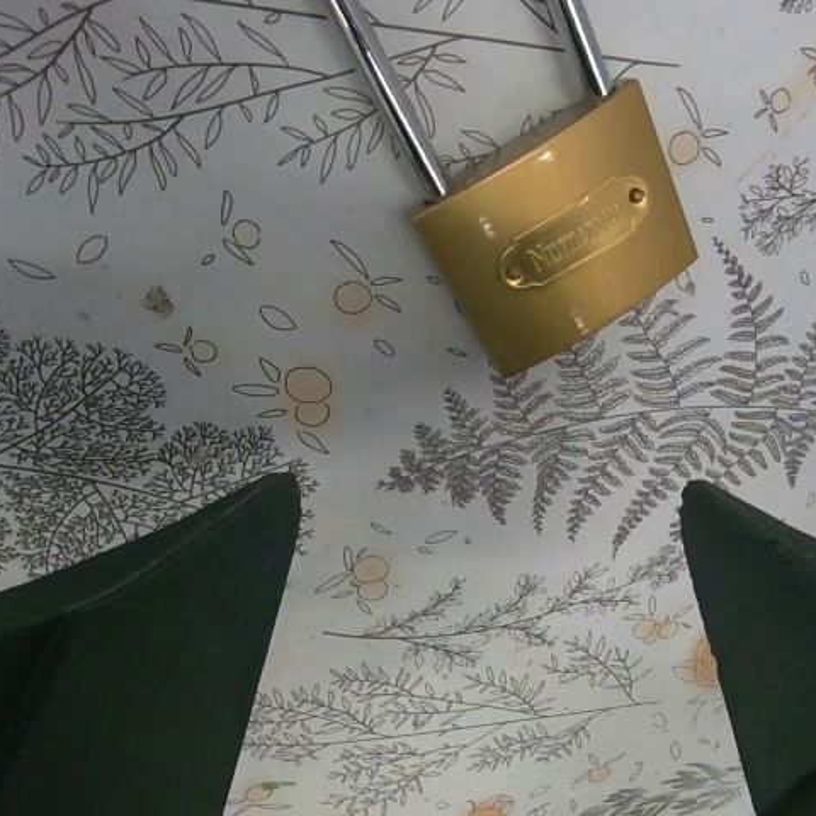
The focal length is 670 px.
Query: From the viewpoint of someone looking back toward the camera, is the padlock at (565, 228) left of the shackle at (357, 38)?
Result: Yes.
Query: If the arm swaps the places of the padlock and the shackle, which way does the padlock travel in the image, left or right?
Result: Left.
